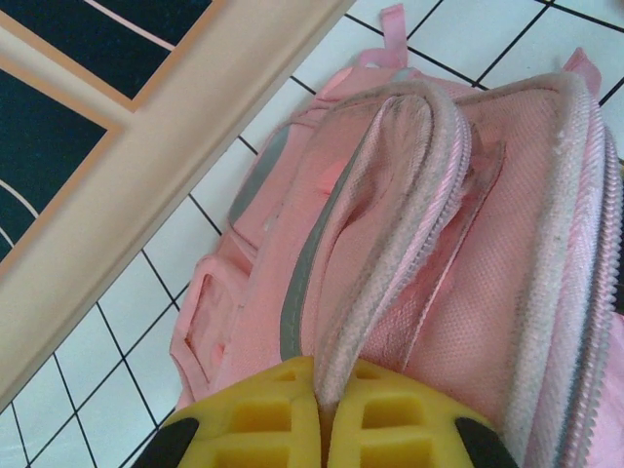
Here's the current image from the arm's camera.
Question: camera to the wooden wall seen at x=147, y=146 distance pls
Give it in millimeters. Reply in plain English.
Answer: Depth: 468 millimeters.

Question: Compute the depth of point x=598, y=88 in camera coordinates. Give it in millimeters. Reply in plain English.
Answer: Maybe 329 millimeters.

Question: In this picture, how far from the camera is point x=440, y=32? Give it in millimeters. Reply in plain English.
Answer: It's roughly 410 millimeters from the lens.

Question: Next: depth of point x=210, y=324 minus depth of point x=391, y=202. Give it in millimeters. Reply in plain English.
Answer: It's 334 millimeters deeper.

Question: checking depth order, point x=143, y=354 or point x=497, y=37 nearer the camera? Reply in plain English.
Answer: Point x=497, y=37 is nearer.

